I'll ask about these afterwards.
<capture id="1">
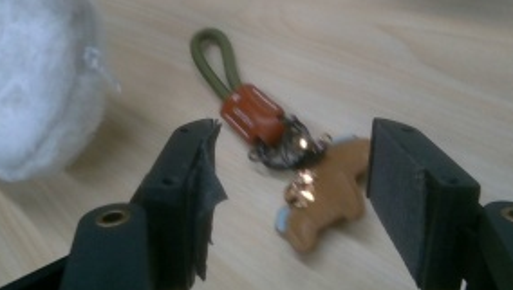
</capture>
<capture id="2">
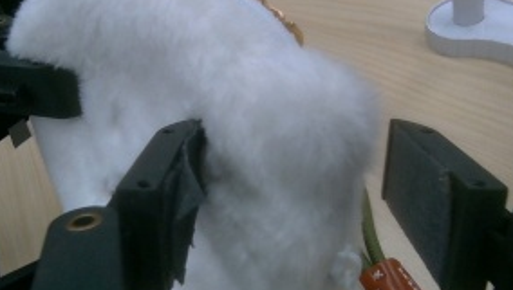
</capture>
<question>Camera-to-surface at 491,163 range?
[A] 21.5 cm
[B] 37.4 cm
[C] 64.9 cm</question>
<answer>[A]</answer>
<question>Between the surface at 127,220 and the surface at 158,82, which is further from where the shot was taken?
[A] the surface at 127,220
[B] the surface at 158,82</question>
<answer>[B]</answer>
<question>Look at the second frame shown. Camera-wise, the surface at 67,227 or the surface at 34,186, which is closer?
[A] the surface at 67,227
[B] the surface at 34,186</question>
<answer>[A]</answer>
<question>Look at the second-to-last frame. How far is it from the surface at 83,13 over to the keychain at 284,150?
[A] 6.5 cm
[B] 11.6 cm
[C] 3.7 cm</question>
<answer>[B]</answer>
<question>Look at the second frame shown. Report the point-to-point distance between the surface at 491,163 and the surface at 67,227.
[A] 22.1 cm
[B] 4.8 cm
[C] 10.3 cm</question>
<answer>[A]</answer>
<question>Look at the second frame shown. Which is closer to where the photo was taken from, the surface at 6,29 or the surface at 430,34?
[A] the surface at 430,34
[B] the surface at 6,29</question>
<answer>[B]</answer>
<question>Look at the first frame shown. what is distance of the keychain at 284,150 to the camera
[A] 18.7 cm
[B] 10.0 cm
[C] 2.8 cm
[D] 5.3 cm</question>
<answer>[A]</answer>
